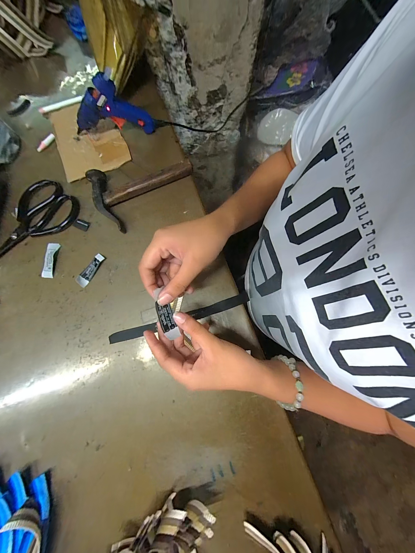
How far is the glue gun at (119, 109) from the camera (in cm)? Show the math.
Endpoints: (76, 119), (155, 120)
Physical size ≈ 13.8 cm
Size in the image = √((155 − 76)² + (120 − 119)²) = 79 px
Focal length ≈ 190 px
Depth = focal length × physical size / size in the image = 190 × 13.8 / 79 = 33.2 cm
